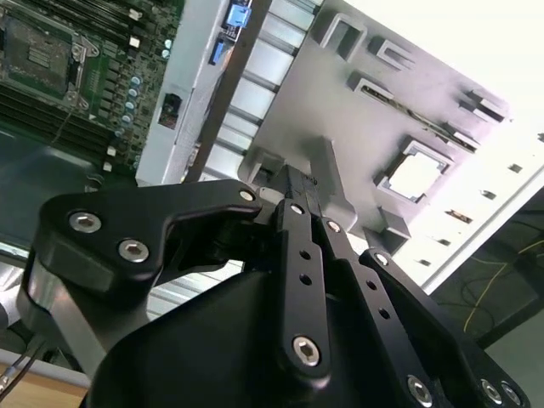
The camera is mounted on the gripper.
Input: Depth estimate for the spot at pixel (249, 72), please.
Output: around 33.5 centimetres
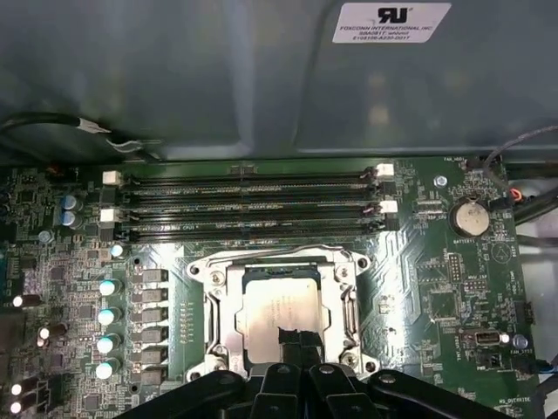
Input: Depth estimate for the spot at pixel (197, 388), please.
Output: around 10.3 centimetres
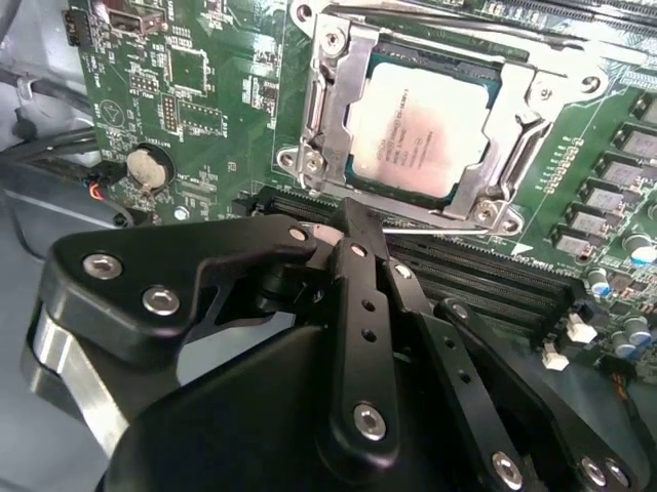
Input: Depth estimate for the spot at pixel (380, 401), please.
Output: around 6.9 centimetres
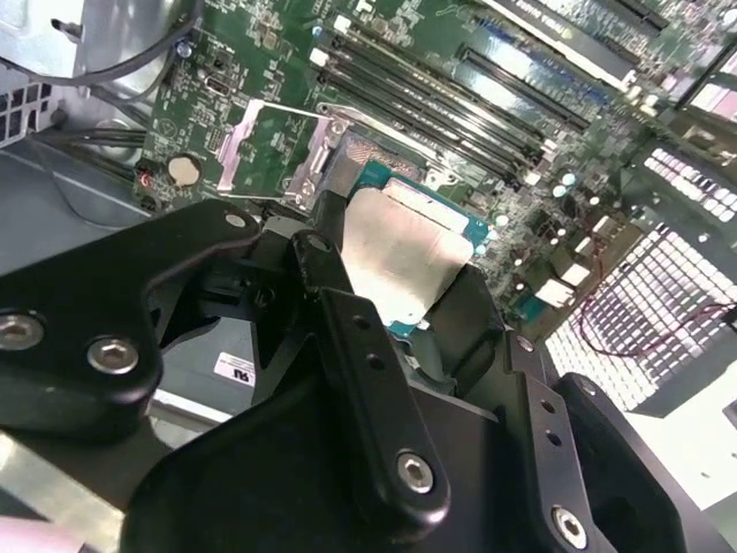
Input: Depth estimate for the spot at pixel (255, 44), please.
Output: around 26.7 centimetres
